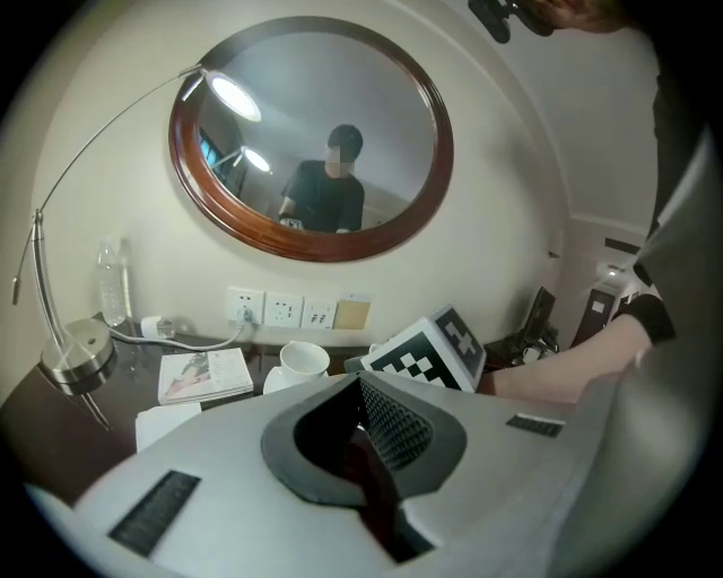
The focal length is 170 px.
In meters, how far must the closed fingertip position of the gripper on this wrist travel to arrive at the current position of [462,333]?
0.082

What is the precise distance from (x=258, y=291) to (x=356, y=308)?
0.270 meters

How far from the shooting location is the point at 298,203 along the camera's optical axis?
34.9cm

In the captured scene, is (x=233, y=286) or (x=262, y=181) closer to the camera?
(x=262, y=181)

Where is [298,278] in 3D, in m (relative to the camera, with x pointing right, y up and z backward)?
(-0.143, 0.022, -0.410)

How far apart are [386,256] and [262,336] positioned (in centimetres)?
41.1

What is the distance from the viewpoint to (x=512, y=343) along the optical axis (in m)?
1.034

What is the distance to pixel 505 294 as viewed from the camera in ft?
2.928

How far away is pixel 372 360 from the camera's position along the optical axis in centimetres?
12.6

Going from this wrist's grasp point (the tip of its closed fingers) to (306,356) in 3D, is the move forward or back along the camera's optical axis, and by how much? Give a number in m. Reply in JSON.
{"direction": "forward", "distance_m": 0.193}

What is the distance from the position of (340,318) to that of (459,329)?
389 millimetres

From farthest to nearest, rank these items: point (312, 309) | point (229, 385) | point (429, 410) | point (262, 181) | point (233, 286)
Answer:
point (312, 309), point (233, 286), point (262, 181), point (229, 385), point (429, 410)

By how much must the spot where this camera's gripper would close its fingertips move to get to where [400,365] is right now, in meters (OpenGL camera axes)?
(0.024, -0.003, -0.004)

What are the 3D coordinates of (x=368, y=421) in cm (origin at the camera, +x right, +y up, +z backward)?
(0.8, -8.4, -9.0)

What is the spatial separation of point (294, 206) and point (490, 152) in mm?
867

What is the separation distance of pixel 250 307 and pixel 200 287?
13.3cm

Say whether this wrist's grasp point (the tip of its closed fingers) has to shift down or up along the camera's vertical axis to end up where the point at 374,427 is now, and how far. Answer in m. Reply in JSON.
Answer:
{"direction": "down", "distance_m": 0.030}

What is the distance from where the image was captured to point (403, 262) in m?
0.514

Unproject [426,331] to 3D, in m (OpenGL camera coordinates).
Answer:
(0.047, -0.030, -0.108)

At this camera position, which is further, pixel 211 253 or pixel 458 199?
pixel 458 199

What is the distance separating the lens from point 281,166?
0.310m

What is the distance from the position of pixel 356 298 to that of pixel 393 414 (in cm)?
41.9

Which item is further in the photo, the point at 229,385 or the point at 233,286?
the point at 233,286

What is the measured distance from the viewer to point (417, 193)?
452 millimetres

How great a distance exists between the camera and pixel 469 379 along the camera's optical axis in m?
0.091

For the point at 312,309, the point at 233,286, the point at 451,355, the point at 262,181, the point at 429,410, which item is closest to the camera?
the point at 429,410

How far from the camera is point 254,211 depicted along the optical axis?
31.5cm
